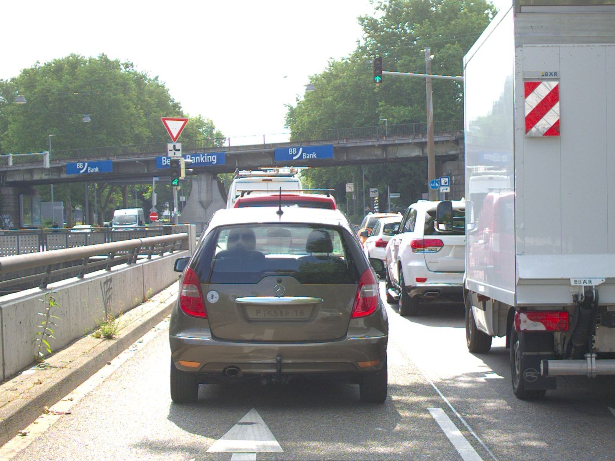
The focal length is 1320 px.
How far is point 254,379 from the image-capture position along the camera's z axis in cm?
1062

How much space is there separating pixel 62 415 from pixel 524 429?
3.48 metres

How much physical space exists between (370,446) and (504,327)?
4.94 meters

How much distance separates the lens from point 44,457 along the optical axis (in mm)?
8327

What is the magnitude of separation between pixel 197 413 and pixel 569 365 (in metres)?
2.84

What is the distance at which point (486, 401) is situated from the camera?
10.8 metres

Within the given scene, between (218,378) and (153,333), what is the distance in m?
6.39

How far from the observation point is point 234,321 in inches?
403

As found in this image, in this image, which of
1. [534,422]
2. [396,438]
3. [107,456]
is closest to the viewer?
[107,456]

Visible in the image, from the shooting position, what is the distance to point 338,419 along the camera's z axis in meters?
9.86

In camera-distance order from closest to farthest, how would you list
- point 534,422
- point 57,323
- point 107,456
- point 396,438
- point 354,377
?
point 107,456
point 396,438
point 534,422
point 354,377
point 57,323

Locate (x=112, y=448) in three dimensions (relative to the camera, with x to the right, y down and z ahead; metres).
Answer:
(-1.26, 1.40, 8.54)

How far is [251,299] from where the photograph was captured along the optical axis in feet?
33.5

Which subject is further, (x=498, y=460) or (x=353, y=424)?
(x=353, y=424)

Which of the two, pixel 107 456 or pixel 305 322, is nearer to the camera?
pixel 107 456

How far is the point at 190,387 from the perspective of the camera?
34.2ft

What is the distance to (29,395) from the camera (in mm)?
10115

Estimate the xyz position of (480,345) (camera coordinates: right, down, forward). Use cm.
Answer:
(192, 128, 1463)

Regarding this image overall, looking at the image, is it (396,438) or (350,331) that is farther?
(350,331)

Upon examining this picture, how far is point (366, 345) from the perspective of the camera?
10.2m

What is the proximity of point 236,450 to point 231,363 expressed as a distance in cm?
162

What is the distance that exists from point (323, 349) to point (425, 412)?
962 mm

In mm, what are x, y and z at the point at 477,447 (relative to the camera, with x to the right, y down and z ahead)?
(1130, 1431, 8739)
